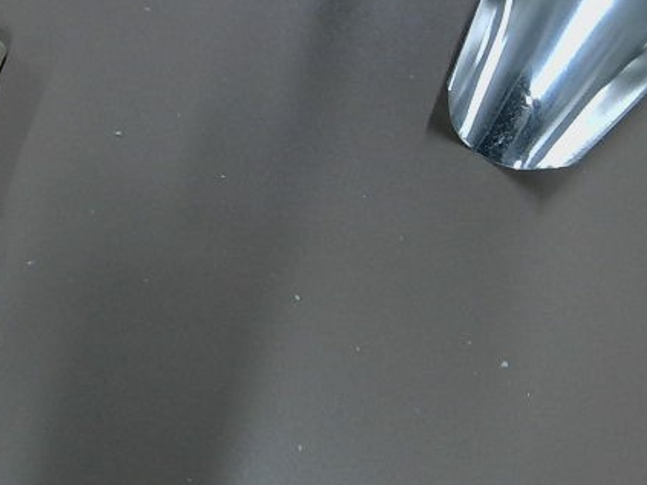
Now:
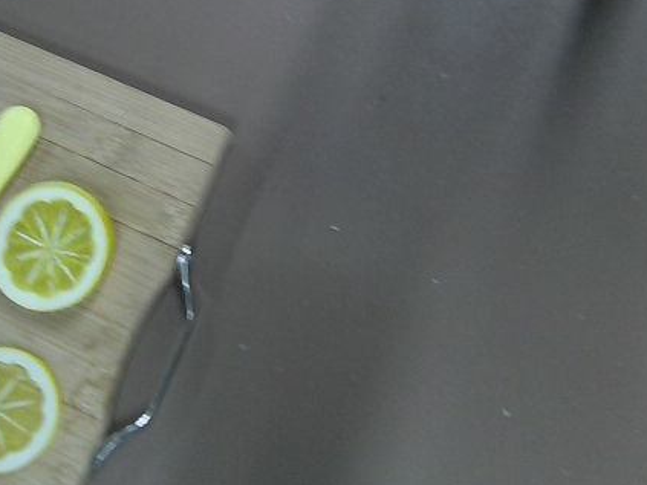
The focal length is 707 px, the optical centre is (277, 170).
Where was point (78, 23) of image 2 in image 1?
out of view
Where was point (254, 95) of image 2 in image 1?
[27, 4]
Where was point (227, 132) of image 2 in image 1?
out of view
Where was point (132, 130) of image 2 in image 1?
out of view
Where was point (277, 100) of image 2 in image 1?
[51, 7]
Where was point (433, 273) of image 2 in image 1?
[220, 170]
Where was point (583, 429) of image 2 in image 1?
[374, 308]
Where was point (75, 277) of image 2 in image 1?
out of view
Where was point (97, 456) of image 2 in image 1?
out of view
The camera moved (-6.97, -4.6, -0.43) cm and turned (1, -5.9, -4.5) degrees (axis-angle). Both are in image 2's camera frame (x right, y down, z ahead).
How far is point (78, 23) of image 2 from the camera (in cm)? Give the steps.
Match in image 1: out of view, so can't triangulate
Estimated depth ≈ 38.7 cm
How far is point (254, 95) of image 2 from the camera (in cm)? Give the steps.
Match in image 1: (27, 4)
Lens distortion: small
Without the rotation = (27, 4) rotated by (-1, 5.9, 4.5) degrees = (120, 6)
Shift in x = 120 − 254 = -134 px
Pixels from centre = 120 − 277 = -157 px
Depth = (focal length × move right − pixels from centre × move ahead) / shift = (707 × (-6.97) − (-157) × (-0.43)) / (-134) = (-4927.79 − 67.51) / (-134) = -4995.3 / (-134) = 37.3 cm
